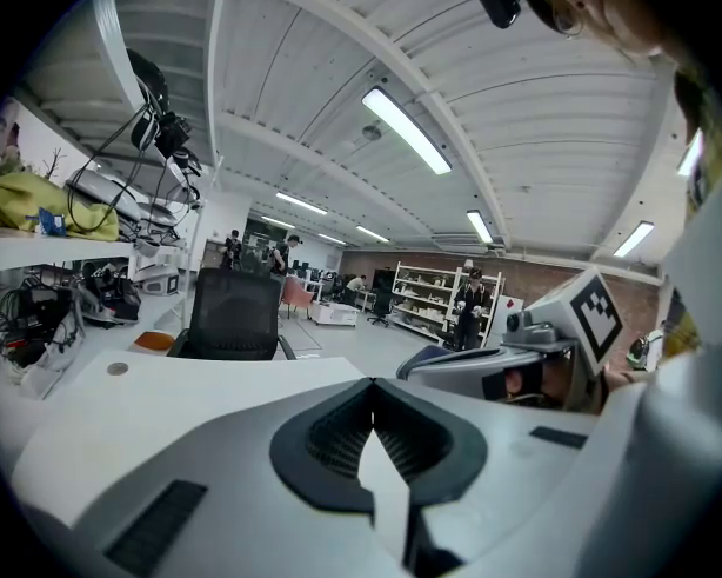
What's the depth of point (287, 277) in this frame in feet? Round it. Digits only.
11

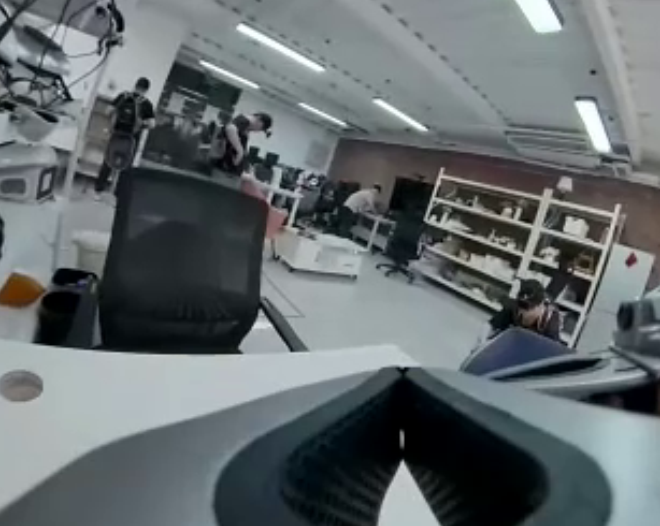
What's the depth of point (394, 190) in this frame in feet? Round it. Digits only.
17

